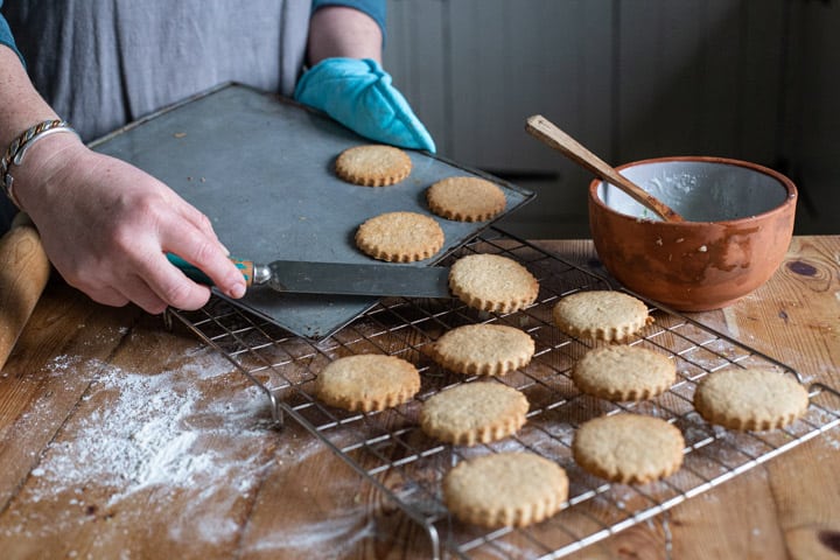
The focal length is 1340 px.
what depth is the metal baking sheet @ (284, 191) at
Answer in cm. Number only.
105.3
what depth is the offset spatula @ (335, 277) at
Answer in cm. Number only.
94.8
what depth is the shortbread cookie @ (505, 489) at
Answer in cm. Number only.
76.2
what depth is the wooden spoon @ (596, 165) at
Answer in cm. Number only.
98.5
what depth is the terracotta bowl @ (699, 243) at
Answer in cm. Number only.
92.7
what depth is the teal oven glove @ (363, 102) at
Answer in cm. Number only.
111.6
